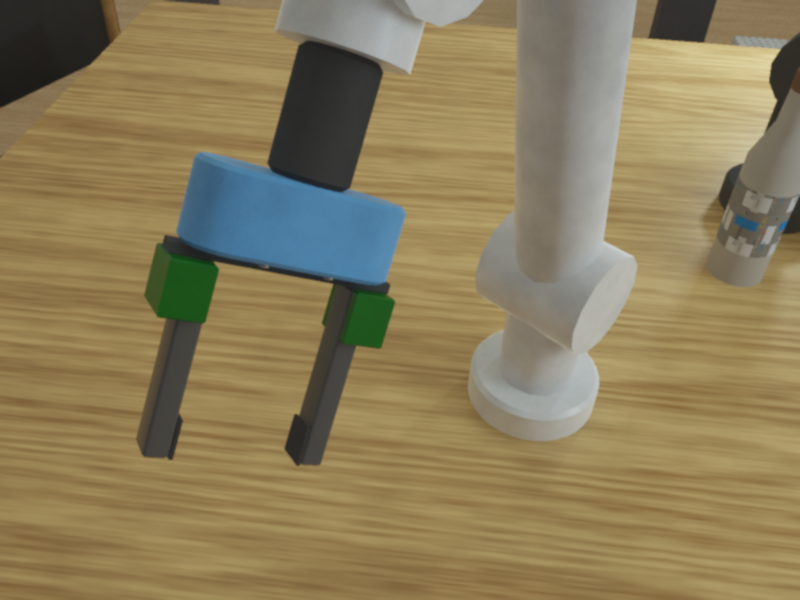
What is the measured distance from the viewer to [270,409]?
26.78 inches

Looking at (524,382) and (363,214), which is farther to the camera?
(524,382)

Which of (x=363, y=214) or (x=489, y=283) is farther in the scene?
(x=489, y=283)

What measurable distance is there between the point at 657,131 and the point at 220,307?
0.673 meters

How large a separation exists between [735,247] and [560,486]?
1.152ft

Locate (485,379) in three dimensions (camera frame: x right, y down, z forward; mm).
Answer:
(74, 69, 669)

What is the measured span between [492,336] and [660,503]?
0.201 meters

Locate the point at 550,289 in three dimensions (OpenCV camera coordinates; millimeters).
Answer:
(111, -8, 571)

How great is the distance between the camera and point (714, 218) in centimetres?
93.1

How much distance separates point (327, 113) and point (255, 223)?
6.0 centimetres

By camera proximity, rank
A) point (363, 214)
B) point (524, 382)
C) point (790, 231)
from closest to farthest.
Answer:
1. point (363, 214)
2. point (524, 382)
3. point (790, 231)

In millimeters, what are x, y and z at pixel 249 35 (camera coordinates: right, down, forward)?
(-251, -441, 1288)

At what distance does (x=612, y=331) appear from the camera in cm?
77.3

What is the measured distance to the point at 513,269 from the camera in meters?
0.588

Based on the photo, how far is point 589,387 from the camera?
667 millimetres

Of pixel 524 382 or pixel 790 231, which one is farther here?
pixel 790 231

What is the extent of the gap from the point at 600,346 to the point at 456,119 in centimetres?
46.8

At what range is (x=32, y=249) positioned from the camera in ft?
2.746

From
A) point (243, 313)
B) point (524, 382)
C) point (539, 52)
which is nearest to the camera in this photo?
point (539, 52)

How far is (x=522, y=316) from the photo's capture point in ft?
1.976

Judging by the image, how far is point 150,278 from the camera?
36.7cm

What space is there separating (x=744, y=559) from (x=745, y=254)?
1.129 feet

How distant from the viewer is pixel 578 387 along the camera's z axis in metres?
0.666
